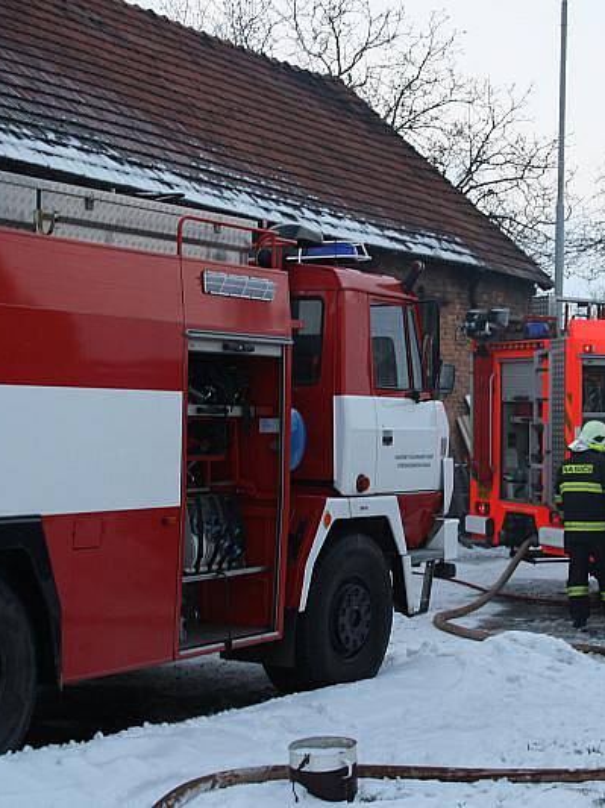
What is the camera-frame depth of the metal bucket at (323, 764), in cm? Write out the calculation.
Edge pixels: (287, 765), (357, 765)
Physical span across the view ≈ 30.1 cm
Apparent span = 357 − 287 = 70 px
Focal length ≈ 1310 px
Depth = focal length × physical span ÷ apparent span = 1310 × 30.1 ÷ 70 = 563.3 cm
